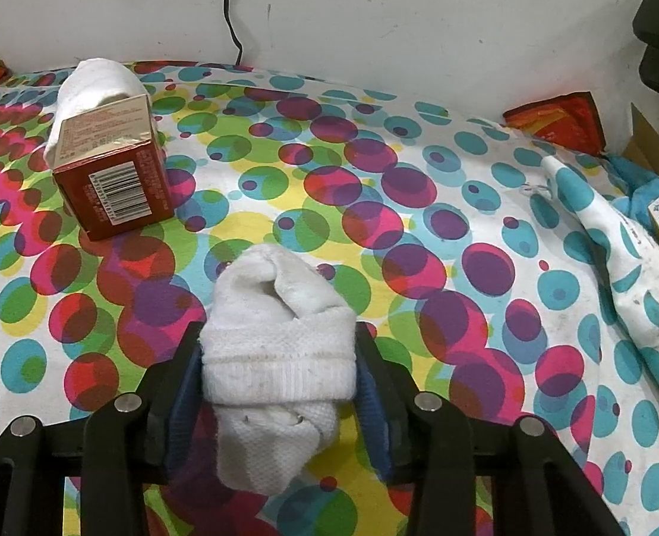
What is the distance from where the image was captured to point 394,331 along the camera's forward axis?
0.440ft

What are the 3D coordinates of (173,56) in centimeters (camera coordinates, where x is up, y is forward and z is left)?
(16.7, 23.3, 11.9)

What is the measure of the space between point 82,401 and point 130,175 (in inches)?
3.49

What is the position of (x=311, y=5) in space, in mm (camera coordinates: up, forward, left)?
(171, 194, 6)

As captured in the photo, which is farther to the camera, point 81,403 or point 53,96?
point 53,96

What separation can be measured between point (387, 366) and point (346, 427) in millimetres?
33

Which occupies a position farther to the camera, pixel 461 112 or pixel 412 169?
pixel 461 112

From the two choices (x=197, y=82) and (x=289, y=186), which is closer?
(x=289, y=186)

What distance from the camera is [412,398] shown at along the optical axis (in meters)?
0.081

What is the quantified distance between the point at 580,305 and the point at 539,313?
0.081 feet

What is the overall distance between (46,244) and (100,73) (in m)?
0.095

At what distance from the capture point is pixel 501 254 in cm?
16.2

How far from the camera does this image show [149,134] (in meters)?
0.120

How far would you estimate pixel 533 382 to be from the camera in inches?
4.96

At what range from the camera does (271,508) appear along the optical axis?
94 mm

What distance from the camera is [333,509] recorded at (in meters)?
0.096

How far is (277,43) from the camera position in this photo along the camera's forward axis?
22.1 centimetres

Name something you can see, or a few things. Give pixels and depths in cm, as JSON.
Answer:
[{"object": "white sock roll", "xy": [96, 86], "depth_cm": 13.8}, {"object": "red carton", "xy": [110, 175], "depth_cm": 11.9}]
